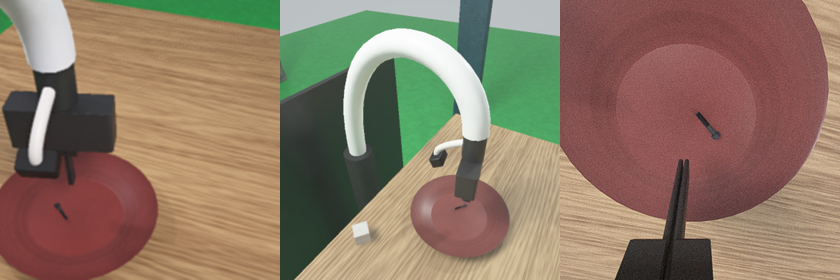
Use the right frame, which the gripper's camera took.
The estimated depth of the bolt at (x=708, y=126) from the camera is 5.9 inches.
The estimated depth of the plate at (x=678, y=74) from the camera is 5.4 inches.
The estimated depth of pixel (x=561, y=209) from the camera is 8.7 inches.
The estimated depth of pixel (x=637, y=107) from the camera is 5.9 inches.
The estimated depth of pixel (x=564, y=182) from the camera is 7.8 inches.
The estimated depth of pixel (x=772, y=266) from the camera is 10.6 inches.
